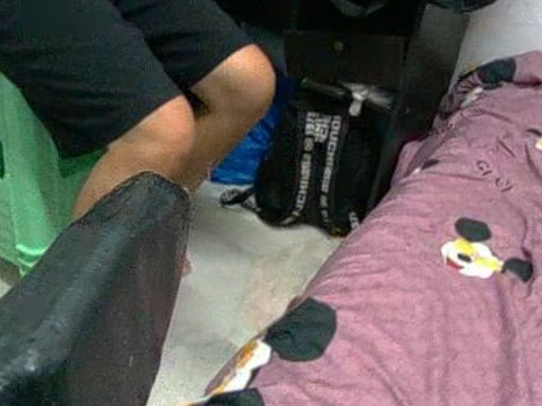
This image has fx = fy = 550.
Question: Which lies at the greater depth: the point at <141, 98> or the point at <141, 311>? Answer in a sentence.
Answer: Of the point at <141, 98> and the point at <141, 311>, the one with the larger depth is the point at <141, 98>.

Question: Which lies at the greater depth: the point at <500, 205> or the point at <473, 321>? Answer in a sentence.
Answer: Of the point at <500, 205> and the point at <473, 321>, the one with the larger depth is the point at <500, 205>.

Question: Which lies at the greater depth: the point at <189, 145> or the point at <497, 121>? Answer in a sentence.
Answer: Of the point at <189, 145> and the point at <497, 121>, the one with the larger depth is the point at <497, 121>.

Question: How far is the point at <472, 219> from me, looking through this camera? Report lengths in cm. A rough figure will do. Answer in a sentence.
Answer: The camera sees the point at <472, 219> at a depth of 79 centimetres.

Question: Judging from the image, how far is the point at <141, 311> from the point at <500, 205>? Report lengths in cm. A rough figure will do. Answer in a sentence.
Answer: A straight line from the point at <141, 311> to the point at <500, 205> would be 83 centimetres long.

